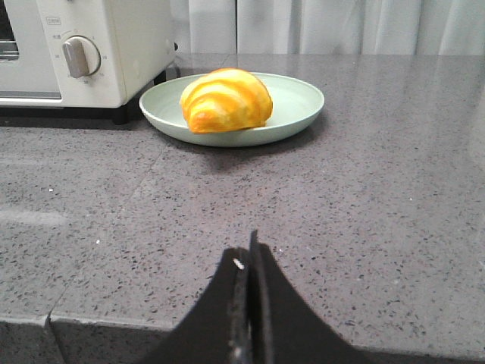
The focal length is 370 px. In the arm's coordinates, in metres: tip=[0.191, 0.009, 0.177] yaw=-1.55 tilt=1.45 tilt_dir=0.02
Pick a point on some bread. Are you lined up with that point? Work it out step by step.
Bread: at (226, 101)
Where the gripper would land if lowered straight down: below the picture
Gap right in the picture ≈ -0.015 m
Gap up in the picture ≈ 0.201 m
Picture right, in the arm's axes = (cos(yaw), sin(yaw)) = (cos(-1.55), sin(-1.55)) = (0.021, -1.000)
Picture up, in the arm's axes = (-sin(yaw), cos(yaw)) = (1.000, 0.021)
Move = gap right * picture right + gap up * picture up = -0.015 * (0.021, -1.000) + 0.201 * (1.000, 0.021) = (0.201, 0.019) m
Goal = tip + move = (0.191, 0.009) + (0.201, 0.019) = (0.392, 0.028) m
Distance to move = sqrt(0.201^2 + 0.019^2) = 0.202 m
Lined up (within 0.02 m)? 0.202 >= 0.02, so no
